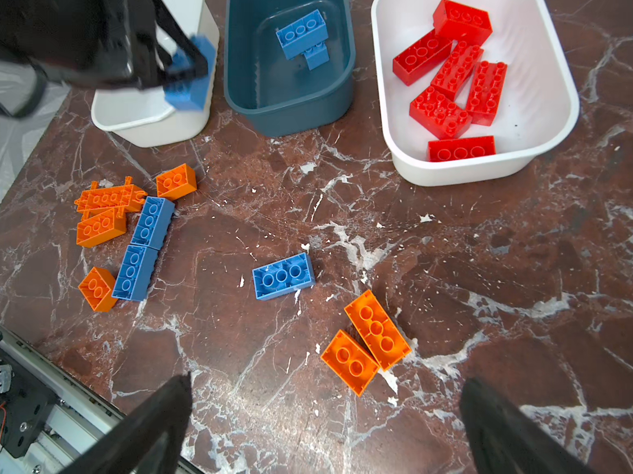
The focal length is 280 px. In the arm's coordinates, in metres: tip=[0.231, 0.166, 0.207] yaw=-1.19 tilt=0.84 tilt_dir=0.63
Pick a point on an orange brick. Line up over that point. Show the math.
Orange brick: at (344, 356)
Spot straight below the gripper: (368, 356)
Error right in the picture ≈ -0.024 m
Error up in the picture ≈ -0.001 m
Picture right, in the arm's axes = (cos(yaw), sin(yaw)) = (cos(-1.19), sin(-1.19)) = (0.372, -0.928)
Picture up, in the arm's axes = (-sin(yaw), cos(yaw)) = (0.928, 0.372)
Move = error right × picture right + error up × picture up = -0.024 × (0.372, -0.928) + (-0.001) × (0.928, 0.372) = (-0.010, 0.022) m
New position = tip + move = (0.231, 0.166) + (-0.010, 0.022) = (0.221, 0.188) m
Length of the move = √((-0.010)² + 0.022²) = 0.024 m
Lined up before the move (within 0.02 m)? 0.024 ≥ 0.02, so no
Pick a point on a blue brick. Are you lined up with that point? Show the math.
Blue brick: at (284, 276)
Spot straight below the gripper: (368, 356)
Error right in the picture ≈ -0.091 m
Error up in the picture ≈ 0.076 m
Picture right, in the arm's axes = (cos(yaw), sin(yaw)) = (cos(-1.19), sin(-1.19)) = (0.372, -0.928)
Picture up, in the arm's axes = (-sin(yaw), cos(yaw)) = (0.928, 0.372)
Move = error right × picture right + error up × picture up = -0.091 × (0.372, -0.928) + 0.076 × (0.928, 0.372) = (0.037, 0.113) m
New position = tip + move = (0.231, 0.166) + (0.037, 0.113) = (0.268, 0.279) m
Length of the move = √(0.037² + 0.113²) = 0.119 m
Lined up (within 0.02 m)? 0.119 ≥ 0.02, so no
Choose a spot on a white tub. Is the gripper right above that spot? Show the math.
White tub: at (534, 122)
Spot straight below the gripper: (368, 356)
Error right in the picture ≈ 0.184 m
Error up in the picture ≈ 0.212 m
Picture right, in the arm's axes = (cos(yaw), sin(yaw)) = (cos(-1.19), sin(-1.19)) = (0.372, -0.928)
Picture up, in the arm's axes = (-sin(yaw), cos(yaw)) = (0.928, 0.372)
Move = error right × picture right + error up × picture up = 0.184 × (0.372, -0.928) + 0.212 × (0.928, 0.372) = (0.265, -0.092) m
New position = tip + move = (0.231, 0.166) + (0.265, -0.092) = (0.496, 0.074) m
Length of the move = √(0.265² + (-0.092)²) = 0.281 m
Lined up (within 0.02 m)? 0.281 ≥ 0.02, so no
